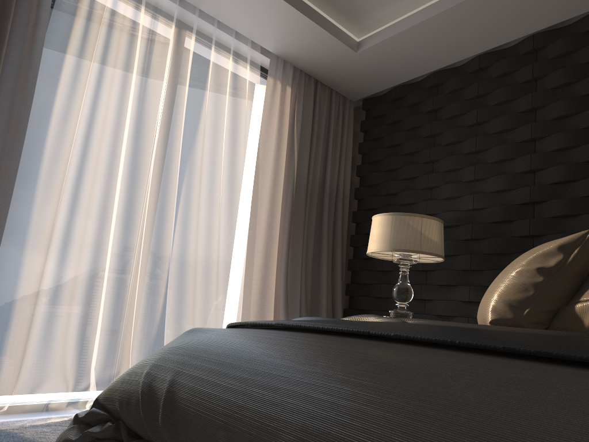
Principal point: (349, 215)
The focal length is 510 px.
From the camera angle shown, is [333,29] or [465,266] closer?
[465,266]

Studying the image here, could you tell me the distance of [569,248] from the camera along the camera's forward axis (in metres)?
1.71

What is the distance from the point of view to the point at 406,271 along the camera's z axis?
2984mm

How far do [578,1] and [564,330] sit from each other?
208cm

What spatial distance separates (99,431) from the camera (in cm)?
131

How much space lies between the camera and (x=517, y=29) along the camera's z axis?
10.5ft

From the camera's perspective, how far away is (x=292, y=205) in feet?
12.2

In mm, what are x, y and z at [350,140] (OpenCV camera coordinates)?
(-1, -660, 4408)

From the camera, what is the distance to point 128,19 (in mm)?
2953

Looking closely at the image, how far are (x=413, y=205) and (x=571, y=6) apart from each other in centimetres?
162

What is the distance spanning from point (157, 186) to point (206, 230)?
422 millimetres

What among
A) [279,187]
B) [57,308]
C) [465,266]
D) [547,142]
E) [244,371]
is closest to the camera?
[244,371]

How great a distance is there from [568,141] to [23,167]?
9.46 feet

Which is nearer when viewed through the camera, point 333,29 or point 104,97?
point 104,97

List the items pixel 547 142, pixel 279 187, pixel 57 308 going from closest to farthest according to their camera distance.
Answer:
1. pixel 57 308
2. pixel 547 142
3. pixel 279 187

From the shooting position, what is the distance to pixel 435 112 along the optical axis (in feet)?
12.4

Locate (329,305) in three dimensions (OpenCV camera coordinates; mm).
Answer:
(-163, 696, 3944)

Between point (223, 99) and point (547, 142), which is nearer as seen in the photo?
point (547, 142)

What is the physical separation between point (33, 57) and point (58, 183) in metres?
0.63

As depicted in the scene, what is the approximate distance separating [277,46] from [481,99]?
1.51 meters

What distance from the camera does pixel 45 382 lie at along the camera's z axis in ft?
8.25

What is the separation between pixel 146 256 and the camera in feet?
9.85

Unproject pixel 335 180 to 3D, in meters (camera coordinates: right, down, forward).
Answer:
(-0.12, -0.30, 4.21)
